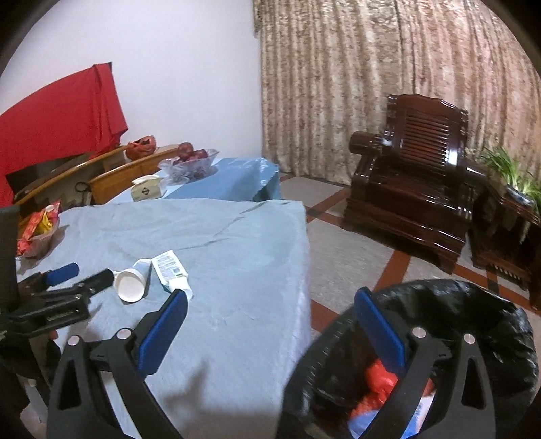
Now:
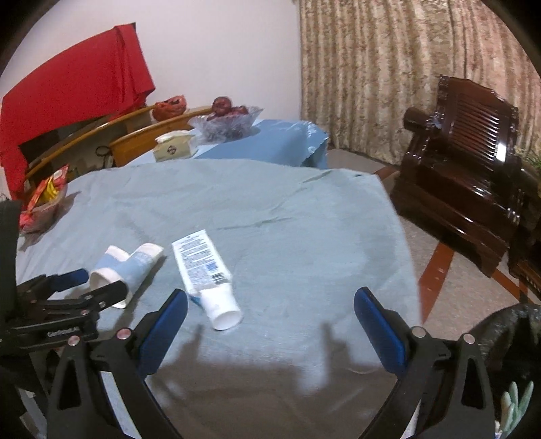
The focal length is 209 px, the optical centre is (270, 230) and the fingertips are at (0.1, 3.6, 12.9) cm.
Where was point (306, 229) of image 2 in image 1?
[237, 245]
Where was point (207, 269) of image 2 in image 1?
[173, 271]
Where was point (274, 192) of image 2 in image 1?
[219, 222]
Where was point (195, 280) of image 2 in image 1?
[167, 278]
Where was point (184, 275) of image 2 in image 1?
[160, 276]
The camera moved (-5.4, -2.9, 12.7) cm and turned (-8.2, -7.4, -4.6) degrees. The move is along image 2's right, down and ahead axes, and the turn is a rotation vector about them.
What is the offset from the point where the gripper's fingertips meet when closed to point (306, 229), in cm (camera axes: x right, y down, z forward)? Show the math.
In image 1: (237, 245)
Lens distortion: small
Corrected for the turn = (237, 245) rotated by (8.2, 7.4, 4.6) degrees = (264, 213)
Parallax in x = 264 − 306 = -42 px
Pixels from centre = 264 − 270 = -6 px
Depth = (focal length × move right − pixels from centre × move ahead) / parallax = (209 × (-5.4) − (-6) × 12.7) / (-42) = (-1128.6 − (-76.2)) / (-42) = -1052.4 / (-42) = 25.1 cm
Right of the camera = (x − centre x) × depth / focal length = (306 − 270) × 25.1 / 209 = 4.3 cm
Down from the camera = (y − centre y) × depth / focal length = (229 − 230) × 25.1 / 209 = -0.1 cm
Offset = (right, down, depth) − fingertips = (4.3, -0.1, 25.1) − (0.1, 3.6, 12.9) = (4.2, -3.7, 12.2) cm
Is that point where the fingertips would close? no
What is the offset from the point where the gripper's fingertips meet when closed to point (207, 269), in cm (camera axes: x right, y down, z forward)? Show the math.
In image 1: (173, 271)
Lens distortion: too large to triangulate
Estimated depth ≈ 20.1 cm
Right of the camera ≈ -6.3 cm
Down from the camera ≈ 3.9 cm
Offset = (right, down, depth) − fingertips = (-6.3, 3.9, 20.1) − (0.1, 3.6, 12.9) = (-6.4, 0.3, 7.2) cm
Is that point where the fingertips would close? no
